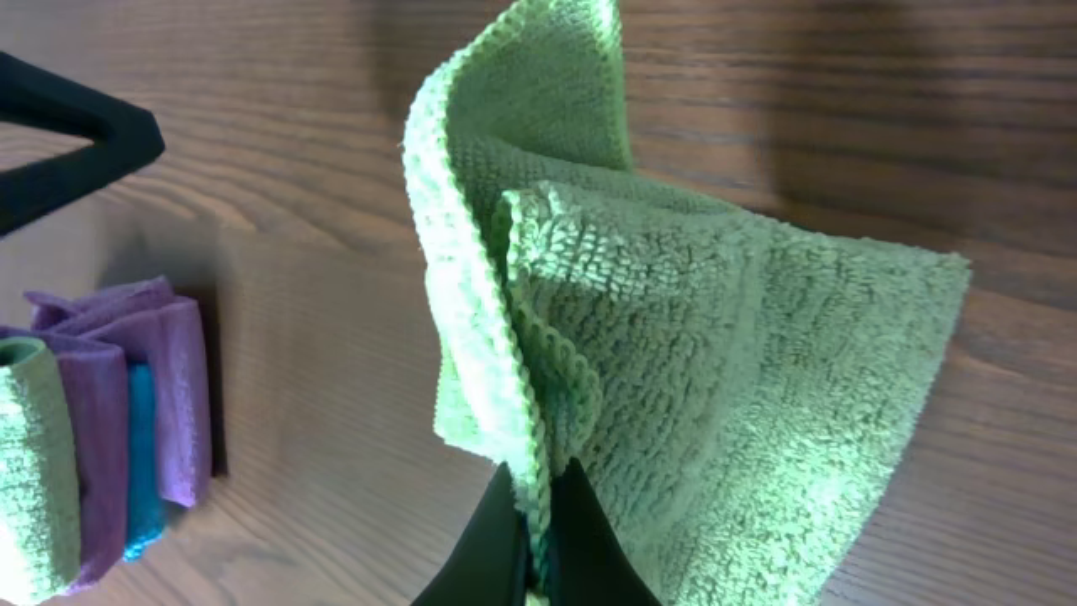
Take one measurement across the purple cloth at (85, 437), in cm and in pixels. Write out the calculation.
Real size ≈ 13.5 cm
Opposite edges: (59, 336), (118, 559)
Size in the image = √((118 - 59)² + (559 - 336)²) = 231 px
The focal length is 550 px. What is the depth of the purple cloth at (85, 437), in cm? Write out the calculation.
Depth = focal length × real size / size in the image = 550 × 13.5 / 231 = 32.1 cm
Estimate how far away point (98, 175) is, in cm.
16.5
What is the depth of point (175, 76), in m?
0.355
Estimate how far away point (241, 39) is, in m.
0.323
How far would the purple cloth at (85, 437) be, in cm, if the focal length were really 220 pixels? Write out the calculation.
Depth = focal length × real size / size in the image = 220 × 13.5 / 231 = 12.9 cm
